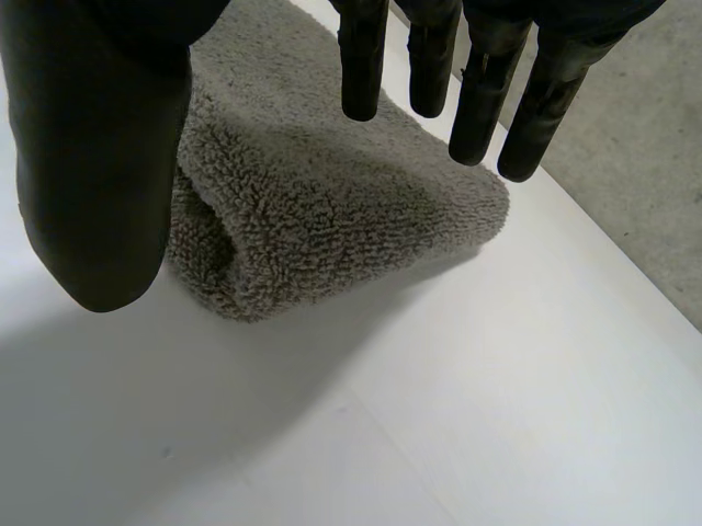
### Say which is more distant from the camera: the spot at pixel (358, 299) or the spot at pixel (236, 413).
Options: the spot at pixel (236, 413) | the spot at pixel (358, 299)
the spot at pixel (358, 299)

### what is distance of the spot at pixel (336, 354) to the camera
Options: 5 inches | 7 inches
7 inches

### Which is nearer in depth, the spot at pixel (692, 306) or the spot at pixel (554, 275)?
Options: the spot at pixel (554, 275) | the spot at pixel (692, 306)
the spot at pixel (554, 275)

### Give me the range from the camera to the spot at pixel (348, 478).
Options: 6 inches | 10 inches
6 inches

### Give the depth of the spot at pixel (387, 476) relative to the camera.
Options: 12 inches | 6 inches
6 inches

### What's the spatial distance between the spot at pixel (358, 299) and the spot at pixel (236, 413)?
Options: 2 inches | 3 inches
3 inches

